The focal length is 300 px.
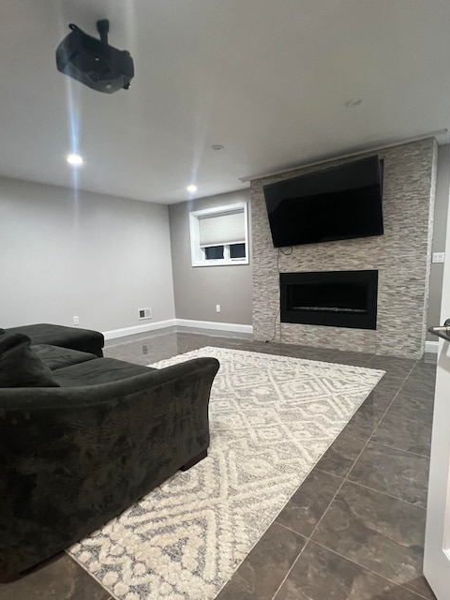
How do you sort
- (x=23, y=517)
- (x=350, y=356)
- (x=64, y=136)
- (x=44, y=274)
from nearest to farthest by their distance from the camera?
(x=23, y=517) → (x=64, y=136) → (x=350, y=356) → (x=44, y=274)

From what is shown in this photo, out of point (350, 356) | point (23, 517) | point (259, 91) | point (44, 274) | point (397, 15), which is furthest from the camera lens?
point (44, 274)

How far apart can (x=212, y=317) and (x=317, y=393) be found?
350 centimetres

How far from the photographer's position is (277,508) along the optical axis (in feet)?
4.47

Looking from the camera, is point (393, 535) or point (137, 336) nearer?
point (393, 535)

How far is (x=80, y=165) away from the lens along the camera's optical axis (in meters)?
4.00

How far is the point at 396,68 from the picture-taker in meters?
2.30

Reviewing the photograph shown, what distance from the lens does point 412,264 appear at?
11.8 feet

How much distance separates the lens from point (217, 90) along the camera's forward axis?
98.7 inches

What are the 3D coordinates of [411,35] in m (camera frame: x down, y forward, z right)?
(-1.59, 1.98, 1.13)

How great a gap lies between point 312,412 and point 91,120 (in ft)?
10.4

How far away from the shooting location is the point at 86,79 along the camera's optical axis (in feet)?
6.40

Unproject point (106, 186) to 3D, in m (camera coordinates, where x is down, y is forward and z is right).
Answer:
(-1.73, 4.91, -1.84)

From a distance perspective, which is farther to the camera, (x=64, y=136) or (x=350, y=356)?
(x=350, y=356)

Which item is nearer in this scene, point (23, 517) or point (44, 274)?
point (23, 517)

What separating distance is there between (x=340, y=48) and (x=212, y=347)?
134 inches

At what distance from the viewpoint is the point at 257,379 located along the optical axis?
10.1 ft

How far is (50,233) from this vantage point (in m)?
4.76

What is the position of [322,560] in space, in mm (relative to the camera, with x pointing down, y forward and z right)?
(1026, 1099, 380)

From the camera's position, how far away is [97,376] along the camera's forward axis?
1.99 metres

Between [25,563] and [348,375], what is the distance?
9.42ft

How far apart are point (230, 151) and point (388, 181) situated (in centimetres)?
192

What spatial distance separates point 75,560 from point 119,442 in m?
0.49
